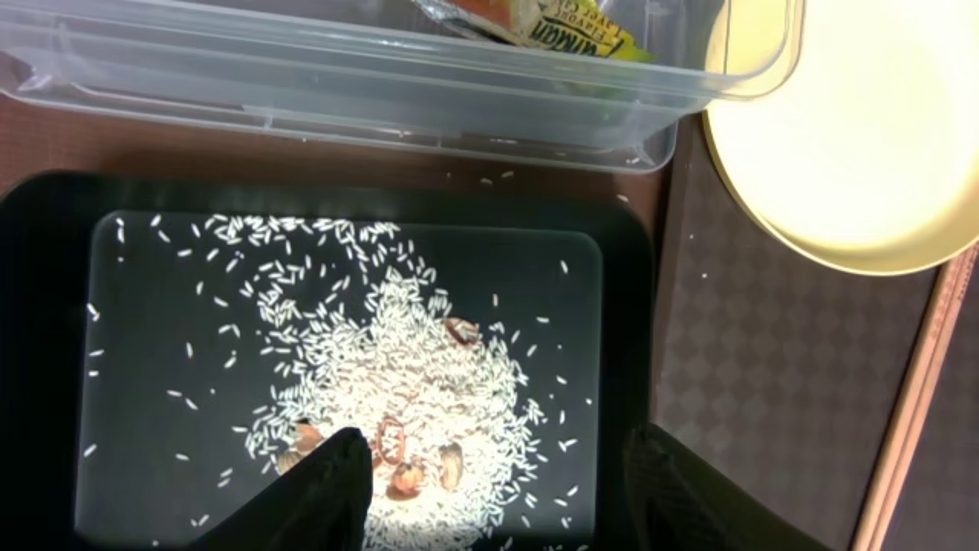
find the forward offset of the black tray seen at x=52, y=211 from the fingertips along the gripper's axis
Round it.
13 centimeters.
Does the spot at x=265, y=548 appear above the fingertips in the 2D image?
No.
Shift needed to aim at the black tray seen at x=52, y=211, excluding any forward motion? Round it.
Left by 19 centimeters / up by 1 centimeter.
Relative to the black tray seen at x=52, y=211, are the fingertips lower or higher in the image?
In the image, the fingertips appear lower than the black tray seen at x=52, y=211.
